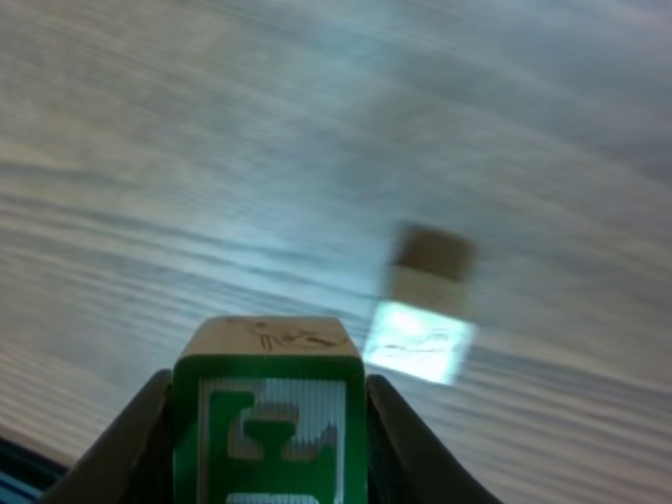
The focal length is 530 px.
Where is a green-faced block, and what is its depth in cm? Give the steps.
Pixel: (268, 373)
Opposite edges: (174, 411), (365, 411)
Apparent span = 365 − 174 = 191 px
Actual span ≈ 2.9 cm
Depth = focal length × actual span ÷ apparent span = 530 × 2.9 ÷ 191 = 8.0 cm
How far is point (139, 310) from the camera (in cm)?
26.6
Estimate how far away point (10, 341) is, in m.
0.301
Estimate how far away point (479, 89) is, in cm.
18.5
